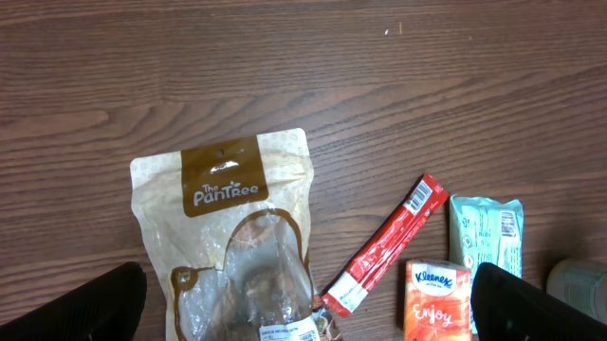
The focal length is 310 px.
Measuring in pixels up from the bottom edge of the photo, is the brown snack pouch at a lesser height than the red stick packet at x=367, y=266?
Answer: no
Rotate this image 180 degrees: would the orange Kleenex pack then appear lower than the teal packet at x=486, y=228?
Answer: no
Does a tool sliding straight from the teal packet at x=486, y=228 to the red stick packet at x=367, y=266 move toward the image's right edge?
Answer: no
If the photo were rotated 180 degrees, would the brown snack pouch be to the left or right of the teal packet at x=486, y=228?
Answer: right
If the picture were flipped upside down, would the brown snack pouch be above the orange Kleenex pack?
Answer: no
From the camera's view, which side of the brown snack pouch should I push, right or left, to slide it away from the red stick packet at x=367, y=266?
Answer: right
